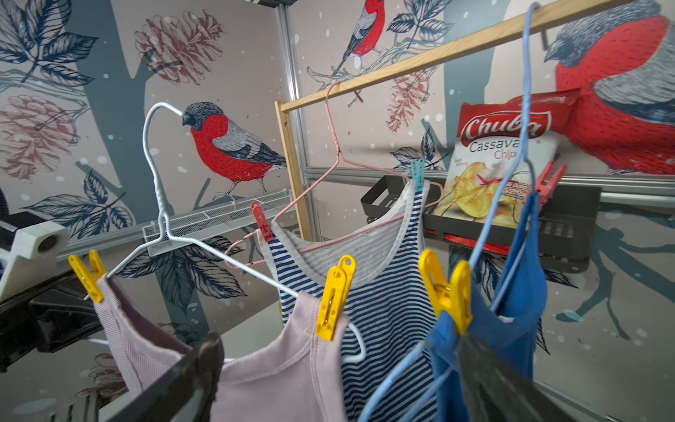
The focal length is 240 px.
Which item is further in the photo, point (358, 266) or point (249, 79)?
point (249, 79)

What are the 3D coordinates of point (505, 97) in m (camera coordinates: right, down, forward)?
(0.328, -0.203, 0.465)

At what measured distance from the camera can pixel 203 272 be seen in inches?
29.91

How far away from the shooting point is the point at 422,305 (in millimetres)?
468

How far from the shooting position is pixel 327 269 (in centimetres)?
40.9

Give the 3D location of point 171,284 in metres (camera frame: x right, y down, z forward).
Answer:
(-0.498, 0.211, 0.704)

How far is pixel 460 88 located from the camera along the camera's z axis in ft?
1.709

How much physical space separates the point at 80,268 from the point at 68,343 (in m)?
0.095

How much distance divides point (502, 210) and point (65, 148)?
90.4 cm

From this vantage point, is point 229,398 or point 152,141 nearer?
point 229,398

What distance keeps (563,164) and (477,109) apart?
0.573 feet

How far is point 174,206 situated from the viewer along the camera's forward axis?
2.252 feet

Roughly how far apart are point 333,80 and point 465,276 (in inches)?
30.28

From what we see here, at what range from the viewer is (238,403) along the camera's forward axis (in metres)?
0.170

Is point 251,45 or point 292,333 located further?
point 251,45

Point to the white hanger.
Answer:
[161,202]

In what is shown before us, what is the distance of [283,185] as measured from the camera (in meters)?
0.916

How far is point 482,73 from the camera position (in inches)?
18.98

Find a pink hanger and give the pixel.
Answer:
(330, 117)

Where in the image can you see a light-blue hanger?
[527,78]
